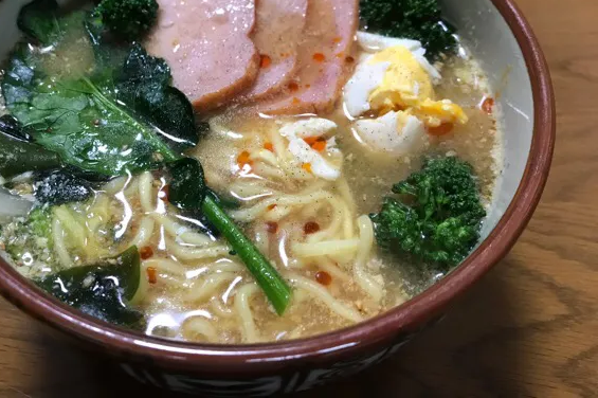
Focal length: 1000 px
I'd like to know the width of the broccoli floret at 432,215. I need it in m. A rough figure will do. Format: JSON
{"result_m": 0.03}

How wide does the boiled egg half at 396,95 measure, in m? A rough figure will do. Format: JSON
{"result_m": 0.04}

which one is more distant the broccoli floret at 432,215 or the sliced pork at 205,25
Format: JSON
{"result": "sliced pork"}

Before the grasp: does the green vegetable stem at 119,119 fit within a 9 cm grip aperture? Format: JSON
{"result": true}

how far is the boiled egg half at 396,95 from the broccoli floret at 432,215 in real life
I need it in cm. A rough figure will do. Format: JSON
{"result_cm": 4}

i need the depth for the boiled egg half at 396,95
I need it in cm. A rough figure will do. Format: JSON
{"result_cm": 31}

